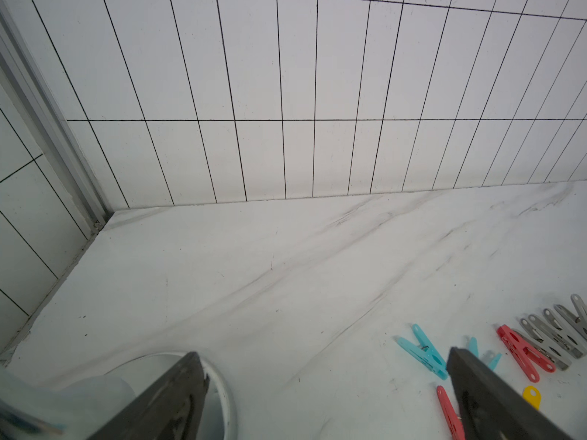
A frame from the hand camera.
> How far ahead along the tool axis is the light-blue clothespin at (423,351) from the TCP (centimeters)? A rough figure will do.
11 cm.
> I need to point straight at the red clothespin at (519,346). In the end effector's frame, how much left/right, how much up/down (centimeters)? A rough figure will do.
Right 22 cm, down 15 cm.
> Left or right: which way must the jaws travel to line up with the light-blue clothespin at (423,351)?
Right.
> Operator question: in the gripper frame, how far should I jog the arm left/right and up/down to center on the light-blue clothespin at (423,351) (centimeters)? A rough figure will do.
Right 11 cm, down 15 cm.
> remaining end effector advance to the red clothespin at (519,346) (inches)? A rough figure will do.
5 in.
